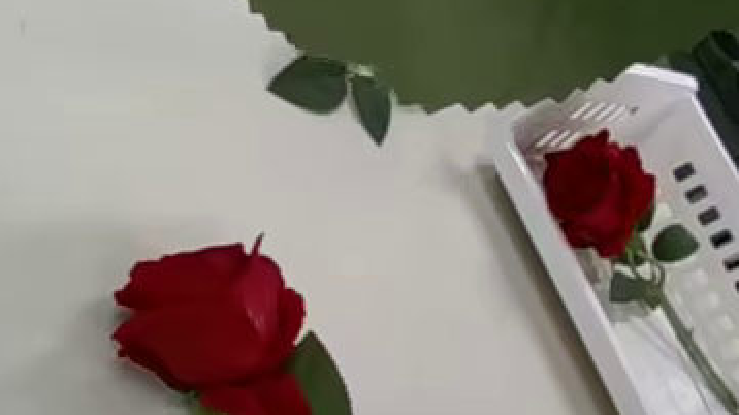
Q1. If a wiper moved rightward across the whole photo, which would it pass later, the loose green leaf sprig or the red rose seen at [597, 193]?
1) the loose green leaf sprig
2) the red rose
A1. 2)

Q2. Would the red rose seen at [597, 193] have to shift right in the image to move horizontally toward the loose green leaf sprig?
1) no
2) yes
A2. 1)

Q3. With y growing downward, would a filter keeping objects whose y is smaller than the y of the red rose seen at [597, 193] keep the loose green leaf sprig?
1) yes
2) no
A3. 1)

